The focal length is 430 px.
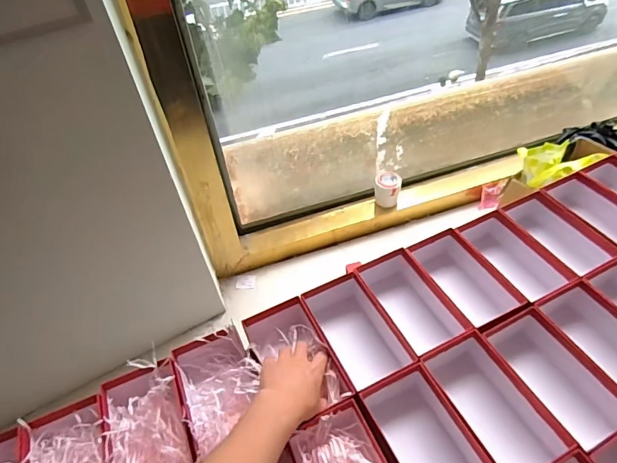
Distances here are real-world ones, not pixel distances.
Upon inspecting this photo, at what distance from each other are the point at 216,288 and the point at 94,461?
3.566ft

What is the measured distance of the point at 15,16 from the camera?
732 mm

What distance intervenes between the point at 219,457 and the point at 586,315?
1.719ft

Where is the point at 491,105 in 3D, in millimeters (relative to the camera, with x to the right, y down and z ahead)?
(877, -605, 2048)

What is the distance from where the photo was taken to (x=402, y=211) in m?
1.739

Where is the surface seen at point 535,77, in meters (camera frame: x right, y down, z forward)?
(1.133, -0.770, 2.128)

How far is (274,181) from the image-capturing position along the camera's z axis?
1790 mm

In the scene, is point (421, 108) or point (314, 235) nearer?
point (314, 235)

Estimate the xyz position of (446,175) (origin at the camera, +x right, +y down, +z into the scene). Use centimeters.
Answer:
(59.8, -24.3, 184.7)

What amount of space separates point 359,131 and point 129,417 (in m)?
1.720

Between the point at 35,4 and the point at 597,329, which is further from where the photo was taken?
the point at 35,4

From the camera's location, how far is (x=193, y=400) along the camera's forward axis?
1.805 feet

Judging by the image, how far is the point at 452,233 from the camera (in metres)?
0.657

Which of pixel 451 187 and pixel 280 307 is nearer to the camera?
pixel 280 307

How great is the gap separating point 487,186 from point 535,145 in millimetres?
252

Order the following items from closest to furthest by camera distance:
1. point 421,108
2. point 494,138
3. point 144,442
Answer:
point 144,442, point 494,138, point 421,108

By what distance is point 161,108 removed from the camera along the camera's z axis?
1218 mm

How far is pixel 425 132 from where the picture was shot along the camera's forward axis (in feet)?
6.403

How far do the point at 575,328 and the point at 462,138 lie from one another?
1.455 m

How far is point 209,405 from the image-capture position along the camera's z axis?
0.517m

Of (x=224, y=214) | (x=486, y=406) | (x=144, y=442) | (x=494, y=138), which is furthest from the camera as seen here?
(x=494, y=138)

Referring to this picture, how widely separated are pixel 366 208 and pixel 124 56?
108.1 centimetres

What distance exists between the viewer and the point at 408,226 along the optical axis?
174.1 cm
